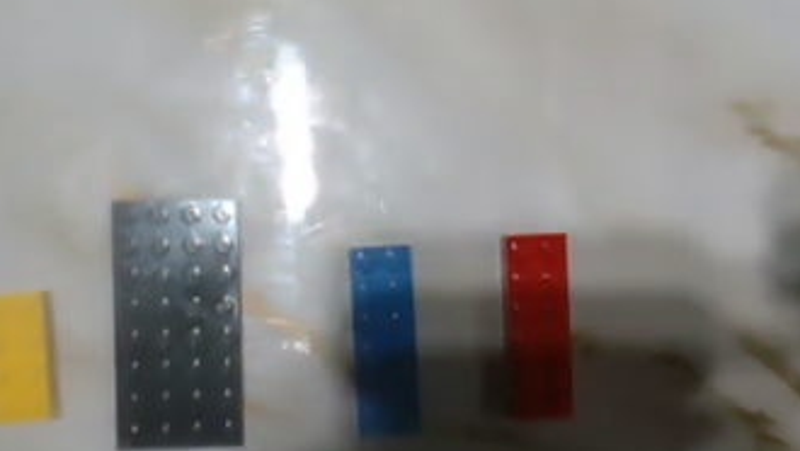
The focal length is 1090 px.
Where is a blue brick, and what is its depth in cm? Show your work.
Position in the image: (379, 263)
Edges: (380, 249), (389, 435)
Span in the image = sqrt((389 - 380)^2 + (435 - 249)^2) = 186 px
True span ≈ 4.9 cm
Depth = focal length * true span / span in the image = 1090 * 4.9 / 186 = 28.7 cm
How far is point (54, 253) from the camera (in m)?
0.28
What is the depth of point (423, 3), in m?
0.29
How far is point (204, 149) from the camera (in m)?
0.28
